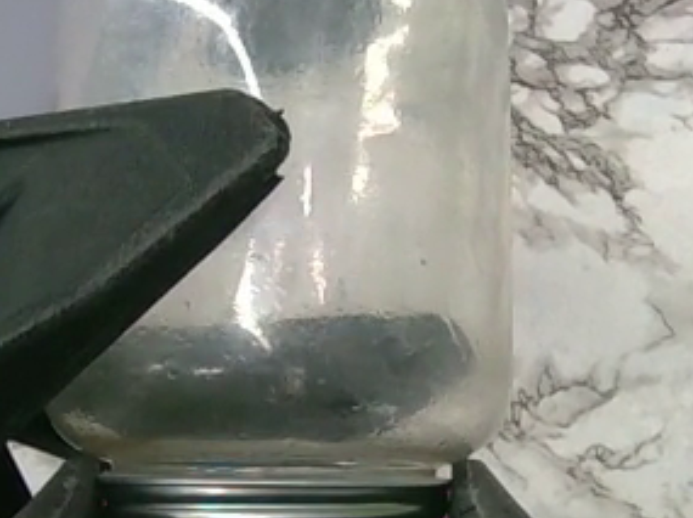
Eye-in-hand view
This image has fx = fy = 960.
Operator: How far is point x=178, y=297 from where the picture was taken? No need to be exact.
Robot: 5 in.
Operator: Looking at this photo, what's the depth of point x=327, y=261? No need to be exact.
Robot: 5 in.
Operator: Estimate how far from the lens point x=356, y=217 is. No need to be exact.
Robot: 5 in.
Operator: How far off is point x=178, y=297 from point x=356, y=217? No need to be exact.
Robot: 1 in.
